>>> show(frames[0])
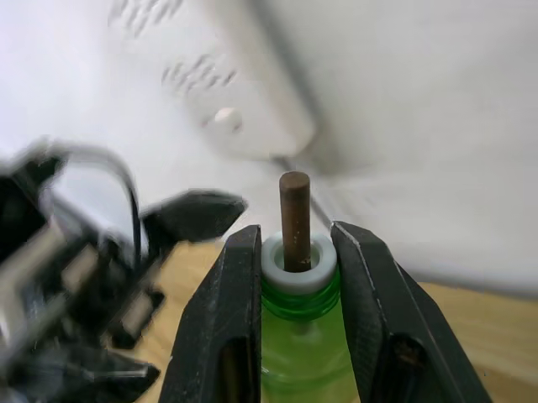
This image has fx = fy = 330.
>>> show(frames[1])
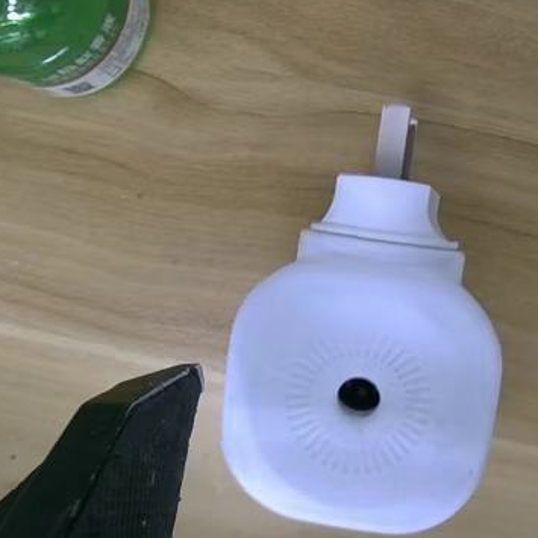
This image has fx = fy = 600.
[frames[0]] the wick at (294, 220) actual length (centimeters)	2.6
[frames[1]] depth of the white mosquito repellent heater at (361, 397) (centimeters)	10.7
